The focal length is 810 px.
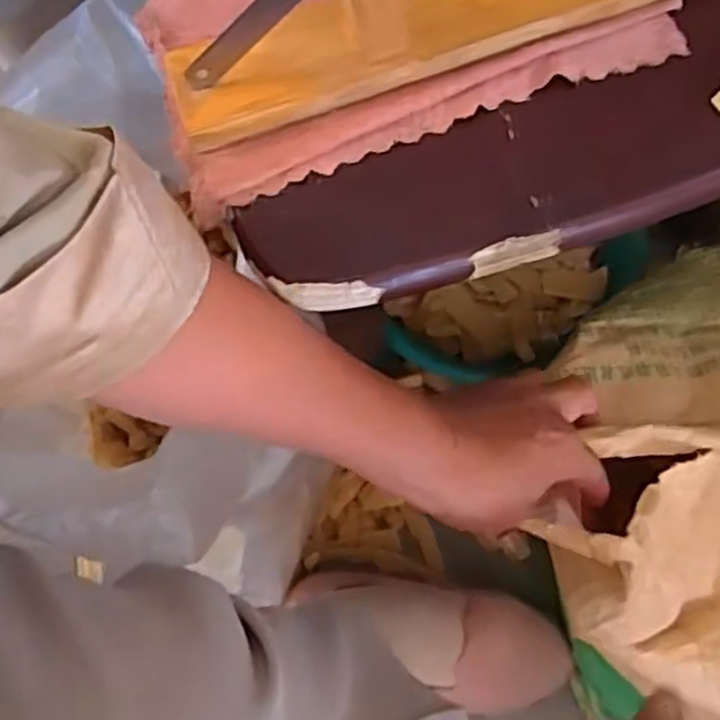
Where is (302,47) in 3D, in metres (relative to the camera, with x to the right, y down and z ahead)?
(-0.025, -0.139, 0.345)

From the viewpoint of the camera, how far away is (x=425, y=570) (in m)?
0.727

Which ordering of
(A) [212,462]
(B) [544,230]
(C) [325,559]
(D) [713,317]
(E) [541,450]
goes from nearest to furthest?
(B) [544,230] → (E) [541,450] → (A) [212,462] → (D) [713,317] → (C) [325,559]

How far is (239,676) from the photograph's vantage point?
1.084ft

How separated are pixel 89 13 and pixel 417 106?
0.874ft

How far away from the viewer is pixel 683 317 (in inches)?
21.92

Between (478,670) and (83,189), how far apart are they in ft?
1.864

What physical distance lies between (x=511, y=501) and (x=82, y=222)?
0.239 m

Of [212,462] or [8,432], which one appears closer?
[212,462]

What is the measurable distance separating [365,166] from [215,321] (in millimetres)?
101

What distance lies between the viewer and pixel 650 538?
1.433ft

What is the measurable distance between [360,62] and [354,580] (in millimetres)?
464

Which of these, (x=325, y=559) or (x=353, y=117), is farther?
(x=325, y=559)

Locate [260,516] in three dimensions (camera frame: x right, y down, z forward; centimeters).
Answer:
(-8.2, 12.4, 68.6)

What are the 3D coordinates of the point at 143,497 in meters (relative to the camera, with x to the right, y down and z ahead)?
(-0.122, 0.075, 0.468)

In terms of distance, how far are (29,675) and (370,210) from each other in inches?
8.82

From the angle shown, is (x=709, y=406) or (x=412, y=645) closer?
(x=709, y=406)

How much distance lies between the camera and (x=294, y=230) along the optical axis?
0.349 metres

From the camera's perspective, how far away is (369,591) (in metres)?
0.674

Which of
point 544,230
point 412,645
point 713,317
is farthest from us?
point 412,645

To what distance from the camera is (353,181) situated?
0.353 m

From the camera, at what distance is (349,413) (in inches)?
13.93

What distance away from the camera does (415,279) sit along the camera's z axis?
1.163 ft
